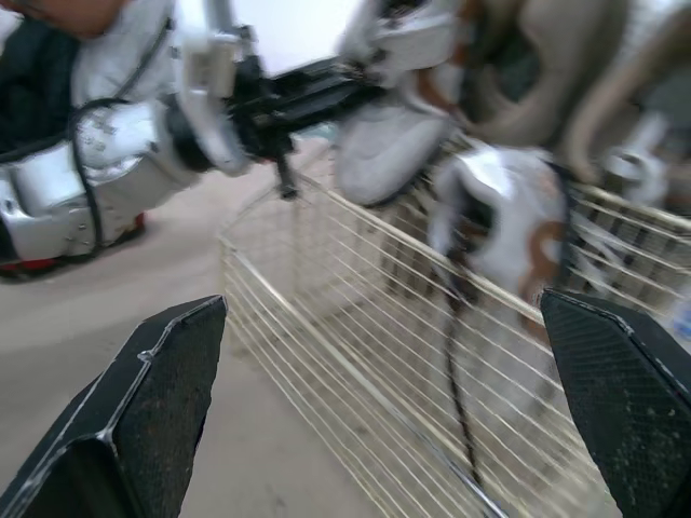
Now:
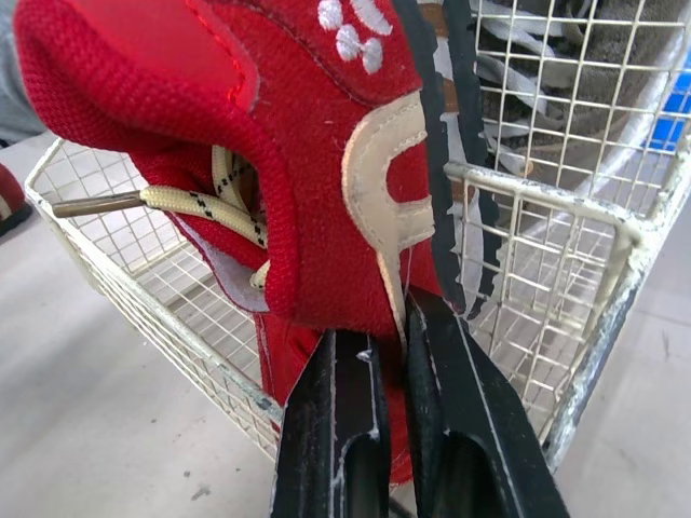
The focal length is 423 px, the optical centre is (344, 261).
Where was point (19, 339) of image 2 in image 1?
hidden
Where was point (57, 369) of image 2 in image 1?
hidden
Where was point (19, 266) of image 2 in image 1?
[136, 272]
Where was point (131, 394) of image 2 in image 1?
[231, 401]
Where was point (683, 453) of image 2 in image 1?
out of view
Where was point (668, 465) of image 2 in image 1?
out of view
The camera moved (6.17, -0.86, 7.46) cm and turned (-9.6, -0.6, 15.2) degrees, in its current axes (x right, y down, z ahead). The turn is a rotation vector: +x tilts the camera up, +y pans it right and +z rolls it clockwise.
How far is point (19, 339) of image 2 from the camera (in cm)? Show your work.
In image 1: hidden, so can't triangulate
Depth ≈ 26.6 cm
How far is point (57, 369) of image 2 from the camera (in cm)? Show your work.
In image 1: hidden, so can't triangulate
Depth ≈ 24.4 cm
